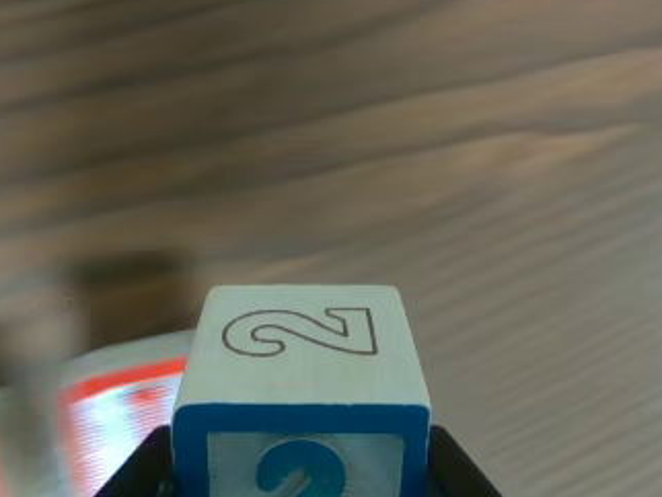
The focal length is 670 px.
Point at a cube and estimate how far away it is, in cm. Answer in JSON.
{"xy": [303, 399], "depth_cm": 7.6}
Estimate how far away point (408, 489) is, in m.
0.079
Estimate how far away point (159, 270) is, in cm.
16.8
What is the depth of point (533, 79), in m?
0.189
